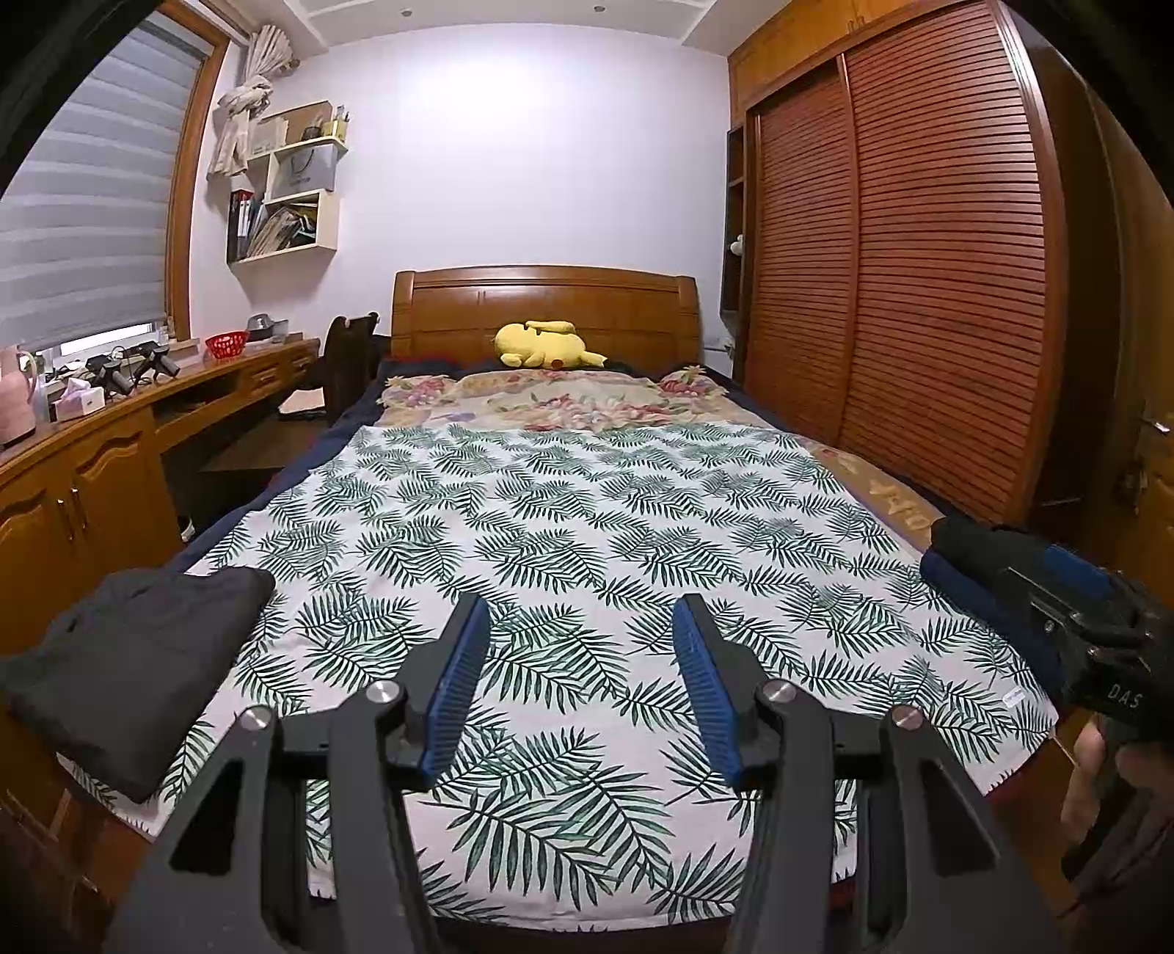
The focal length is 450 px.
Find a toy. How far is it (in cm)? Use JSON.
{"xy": [552, 346], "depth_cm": 183.0}
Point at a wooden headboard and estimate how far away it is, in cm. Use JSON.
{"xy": [642, 319], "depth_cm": 203.8}
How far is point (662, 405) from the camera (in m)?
1.596
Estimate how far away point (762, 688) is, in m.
0.075
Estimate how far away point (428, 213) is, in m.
1.787
